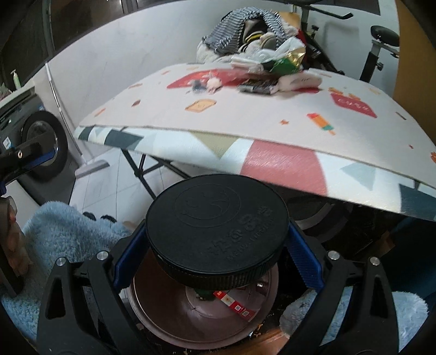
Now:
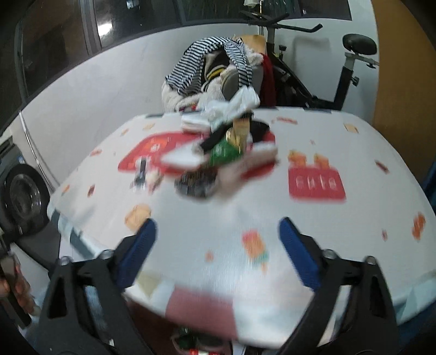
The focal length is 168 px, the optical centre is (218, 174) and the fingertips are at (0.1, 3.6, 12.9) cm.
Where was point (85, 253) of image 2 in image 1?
[130, 140]
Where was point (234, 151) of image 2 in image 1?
[293, 65]
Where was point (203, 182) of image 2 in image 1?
[266, 85]
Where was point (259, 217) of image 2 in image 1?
[317, 108]
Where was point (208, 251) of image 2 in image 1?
[282, 120]
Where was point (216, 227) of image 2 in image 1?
[284, 109]
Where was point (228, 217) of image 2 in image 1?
[292, 105]
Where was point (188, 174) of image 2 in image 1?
[251, 81]
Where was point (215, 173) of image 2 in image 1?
[276, 81]
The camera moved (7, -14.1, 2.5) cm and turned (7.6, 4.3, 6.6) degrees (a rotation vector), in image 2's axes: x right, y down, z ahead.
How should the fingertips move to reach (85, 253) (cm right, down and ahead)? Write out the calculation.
Match in image 1: (130, 140)
Lens distortion: too large to triangulate
Depth ~ 20.0 cm
Right of the camera ~ -23.2 cm
Down from the camera ~ 13.6 cm
From the fingertips = (right, down, depth) - fingertips = (-23.2, 13.6, 20.0) - (0.1, 3.6, 12.9) = (-23.3, 10.0, 7.1) cm
Between the fingers? no
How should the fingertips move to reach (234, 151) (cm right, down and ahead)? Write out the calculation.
Match in image 1: (293, 65)
Lens distortion: too large to triangulate
Depth ~ 23.8 cm
Right of the camera = (x - centre x) * depth / focal length = (234 - 218) * 23.8 / 168 = 2.3 cm
Down from the camera = (y - centre y) * depth / focal length = (151 - 174) * 23.8 / 168 = -3.3 cm
From the fingertips = (right, down, depth) - fingertips = (2.3, -3.3, 23.8) - (0.1, 3.6, 12.9) = (2.2, -6.9, 10.9) cm
Between the fingers? no
